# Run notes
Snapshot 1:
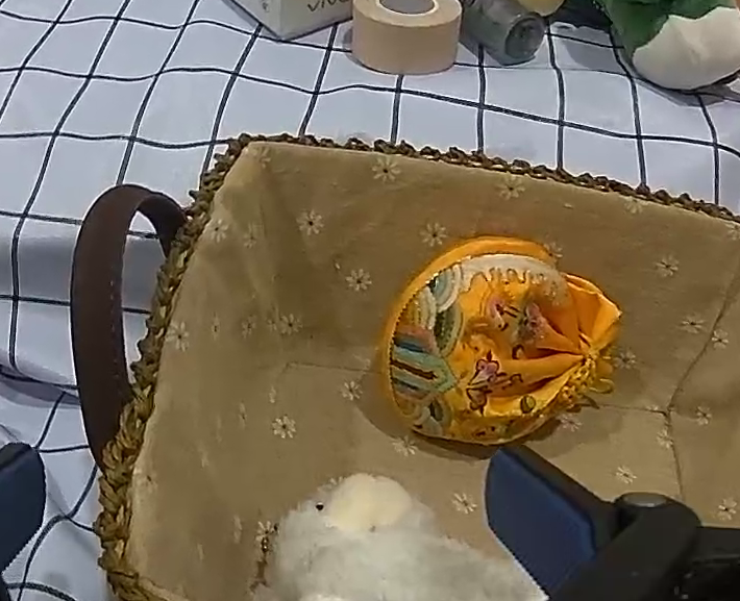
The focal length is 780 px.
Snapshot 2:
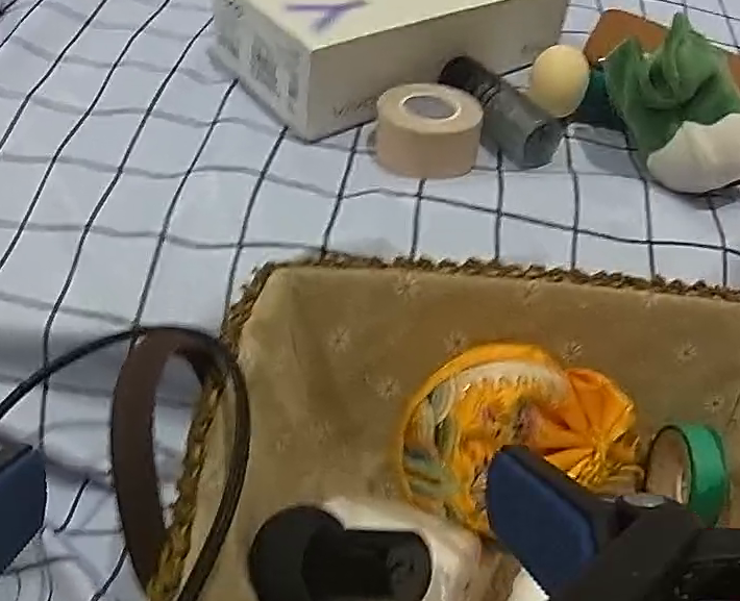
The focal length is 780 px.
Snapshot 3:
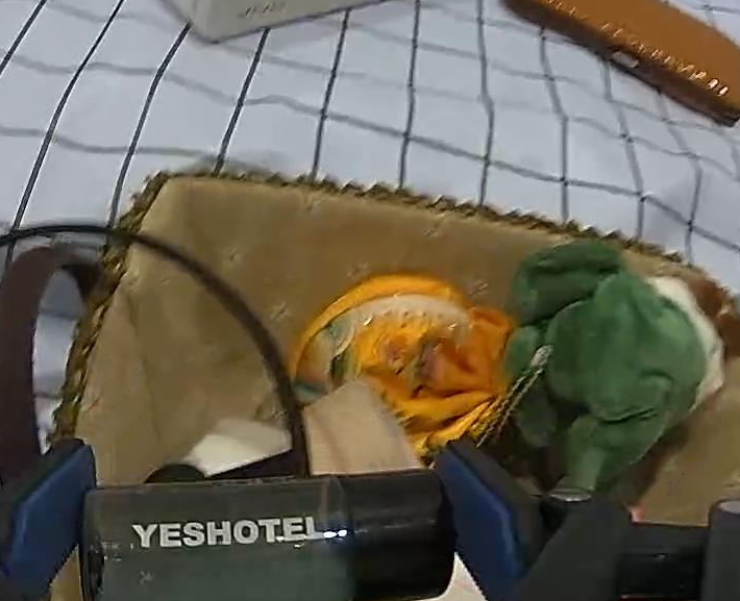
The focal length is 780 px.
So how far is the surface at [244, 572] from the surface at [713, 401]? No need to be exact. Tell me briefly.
That's roughly 9 inches.
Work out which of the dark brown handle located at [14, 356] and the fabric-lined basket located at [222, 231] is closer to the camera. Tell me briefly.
The dark brown handle sits closer.
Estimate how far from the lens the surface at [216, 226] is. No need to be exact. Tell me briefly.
Estimated at 11 inches.
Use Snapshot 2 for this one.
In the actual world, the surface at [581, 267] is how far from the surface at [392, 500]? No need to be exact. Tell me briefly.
I get 5 inches.
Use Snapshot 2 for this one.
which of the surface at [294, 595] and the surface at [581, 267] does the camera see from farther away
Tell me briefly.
The surface at [581, 267] is farther.
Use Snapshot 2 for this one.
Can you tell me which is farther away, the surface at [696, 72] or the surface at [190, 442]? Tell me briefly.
My answer is the surface at [696, 72].
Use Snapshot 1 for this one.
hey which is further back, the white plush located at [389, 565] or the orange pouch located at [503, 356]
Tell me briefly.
The farther one is the orange pouch.
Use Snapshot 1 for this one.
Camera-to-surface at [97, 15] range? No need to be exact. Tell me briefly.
Roughly 14 inches.
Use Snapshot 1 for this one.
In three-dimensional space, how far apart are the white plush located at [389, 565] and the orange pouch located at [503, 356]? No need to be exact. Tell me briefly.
3 inches or so.
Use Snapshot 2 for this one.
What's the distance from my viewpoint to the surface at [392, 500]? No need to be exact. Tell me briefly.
I'd estimate 12 inches.
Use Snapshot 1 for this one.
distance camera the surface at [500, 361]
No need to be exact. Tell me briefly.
Somewhere near 10 inches.
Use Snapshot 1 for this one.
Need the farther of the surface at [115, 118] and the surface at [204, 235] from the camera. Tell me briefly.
The more distant is the surface at [115, 118].
